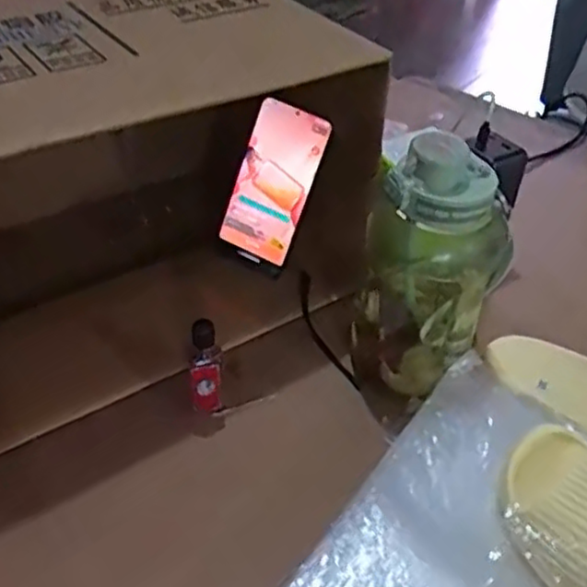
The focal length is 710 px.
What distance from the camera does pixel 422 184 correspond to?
0.50 meters

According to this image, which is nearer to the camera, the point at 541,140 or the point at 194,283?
the point at 194,283

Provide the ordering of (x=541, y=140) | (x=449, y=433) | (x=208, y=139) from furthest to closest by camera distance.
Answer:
(x=541, y=140)
(x=208, y=139)
(x=449, y=433)

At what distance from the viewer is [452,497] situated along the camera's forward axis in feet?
1.67

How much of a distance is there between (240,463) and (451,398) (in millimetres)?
173

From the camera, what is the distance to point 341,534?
47.5 centimetres

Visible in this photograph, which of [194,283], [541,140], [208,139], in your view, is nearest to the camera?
[194,283]

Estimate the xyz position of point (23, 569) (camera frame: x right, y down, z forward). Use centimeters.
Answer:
(-18.4, 18.9, 49.5)

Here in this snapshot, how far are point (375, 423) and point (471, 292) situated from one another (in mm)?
136

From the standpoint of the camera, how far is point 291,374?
63.5 cm

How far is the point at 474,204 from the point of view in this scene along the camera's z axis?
0.50m

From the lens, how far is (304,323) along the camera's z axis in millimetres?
663

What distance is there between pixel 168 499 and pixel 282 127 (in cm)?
33.0

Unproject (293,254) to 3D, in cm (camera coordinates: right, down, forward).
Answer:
(0.0, -3.7, 67.6)

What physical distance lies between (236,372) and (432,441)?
0.18 meters

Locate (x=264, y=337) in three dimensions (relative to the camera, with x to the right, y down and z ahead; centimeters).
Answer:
(-2.7, 4.0, 65.1)

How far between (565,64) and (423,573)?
1206mm

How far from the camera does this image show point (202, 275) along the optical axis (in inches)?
26.63

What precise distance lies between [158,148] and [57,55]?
230mm

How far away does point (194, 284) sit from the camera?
66.9 centimetres

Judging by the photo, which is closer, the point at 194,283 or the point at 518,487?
the point at 518,487

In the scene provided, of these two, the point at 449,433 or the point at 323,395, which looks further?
the point at 323,395

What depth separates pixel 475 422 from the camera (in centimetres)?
54.7
